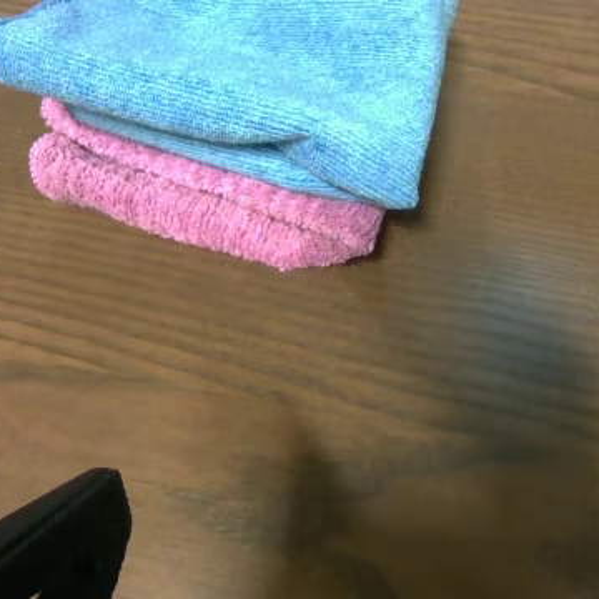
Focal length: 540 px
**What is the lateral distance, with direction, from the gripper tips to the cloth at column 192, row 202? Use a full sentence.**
To be in line with the cloth at column 192, row 202, the fingertips should slide 2.7 inches to the left.

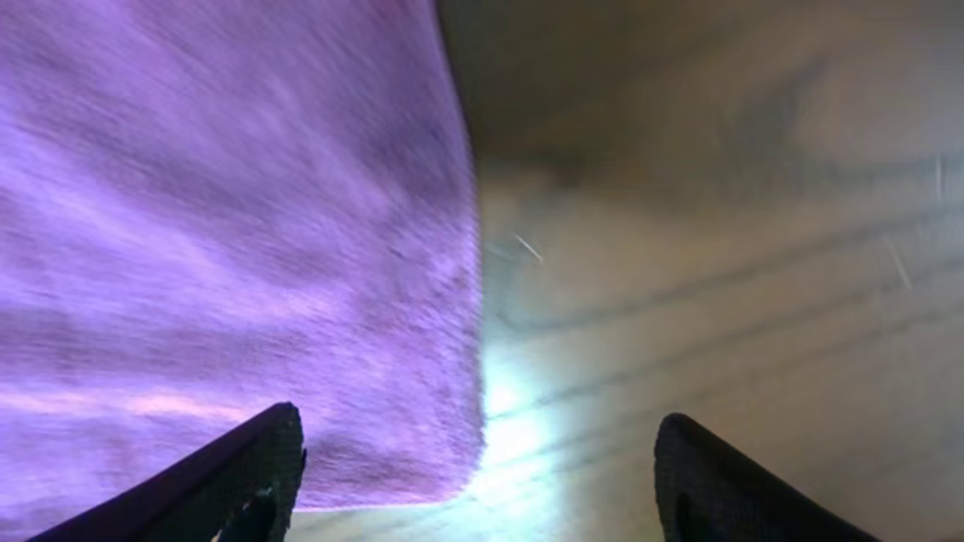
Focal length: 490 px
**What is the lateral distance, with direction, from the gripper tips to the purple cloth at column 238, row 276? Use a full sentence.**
To be in line with the purple cloth at column 238, row 276, the fingertips should slide 2.9 inches to the left.

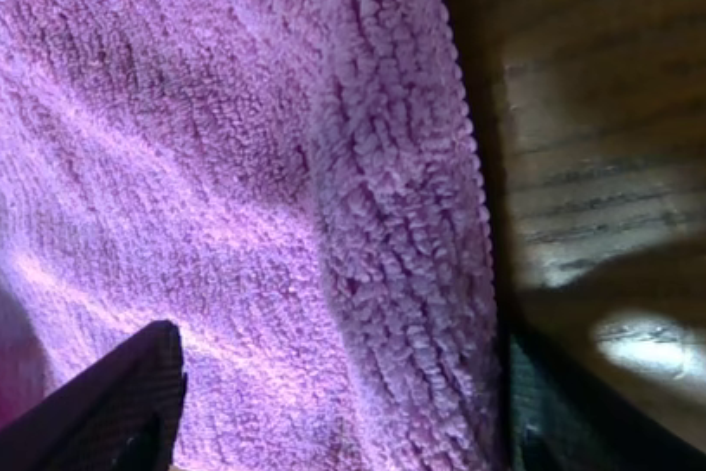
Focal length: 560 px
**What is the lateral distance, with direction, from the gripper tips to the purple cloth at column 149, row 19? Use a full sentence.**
To be in line with the purple cloth at column 149, row 19, the fingertips should slide 1.6 inches to the left.

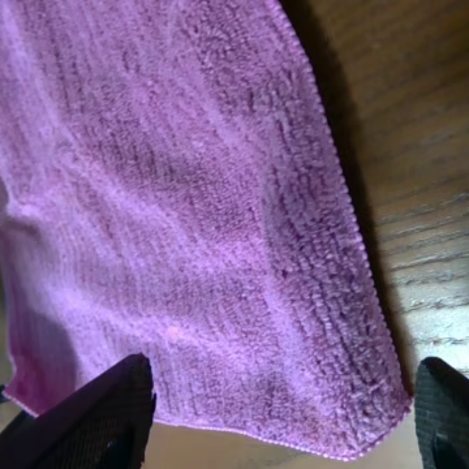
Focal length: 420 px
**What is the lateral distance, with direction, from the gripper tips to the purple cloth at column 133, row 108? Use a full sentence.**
To be in line with the purple cloth at column 133, row 108, the fingertips should slide 2.3 inches to the left.

